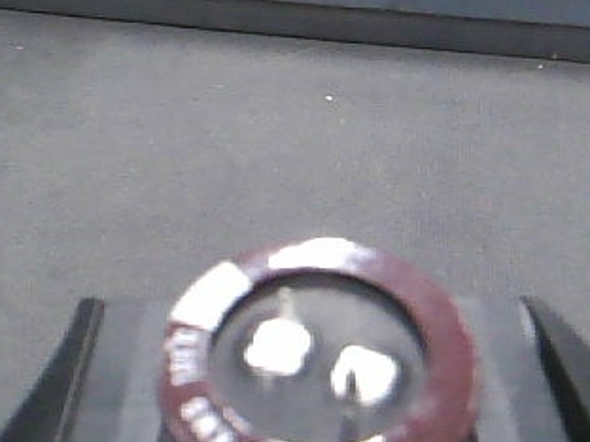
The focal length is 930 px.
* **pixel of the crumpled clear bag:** Crumpled clear bag not found
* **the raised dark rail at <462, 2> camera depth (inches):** 34
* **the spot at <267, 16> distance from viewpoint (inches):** 36
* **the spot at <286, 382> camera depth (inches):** 3
